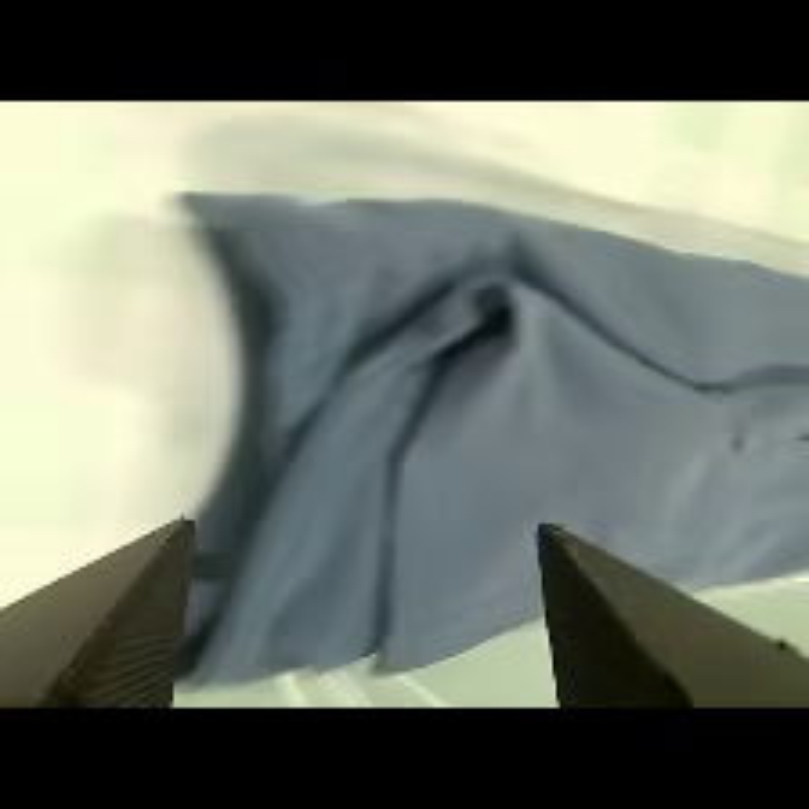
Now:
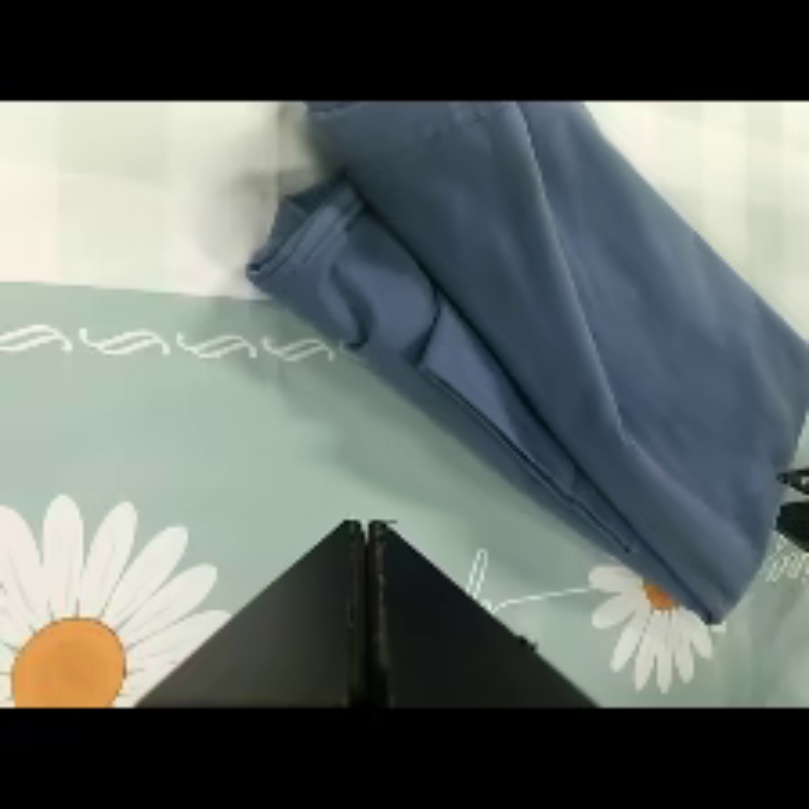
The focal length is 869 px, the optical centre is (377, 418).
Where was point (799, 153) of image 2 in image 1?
out of view
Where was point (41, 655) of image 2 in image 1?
out of view
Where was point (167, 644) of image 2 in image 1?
out of view
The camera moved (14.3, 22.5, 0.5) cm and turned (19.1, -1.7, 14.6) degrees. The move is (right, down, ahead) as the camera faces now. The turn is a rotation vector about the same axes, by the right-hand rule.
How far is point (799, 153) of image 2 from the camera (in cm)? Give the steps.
Same point in image 1: out of view, so can't triangulate
Depth ≈ 53.5 cm
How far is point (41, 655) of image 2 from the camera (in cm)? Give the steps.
Same point in image 1: out of view, so can't triangulate
Depth ≈ 28.7 cm
